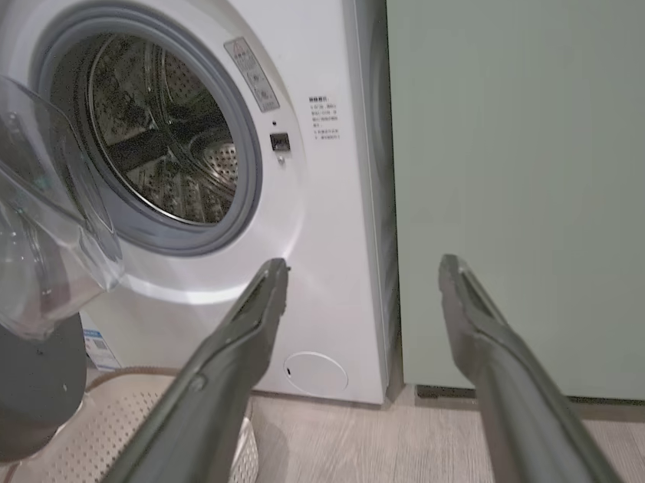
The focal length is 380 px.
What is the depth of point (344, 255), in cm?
50.1
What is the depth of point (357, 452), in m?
0.601
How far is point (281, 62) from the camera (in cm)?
39.5
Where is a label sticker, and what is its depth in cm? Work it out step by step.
Location: (239, 50)
Opposite edges: (233, 40), (273, 109)
Span in pixels = sqrt((273 - 233)^2 + (109 - 40)^2) = 80 px
Actual span ≈ 8.7 cm
Distance = focal length * actual span / span in pixels = 380 * 8.7 / 80 = 41.3 cm
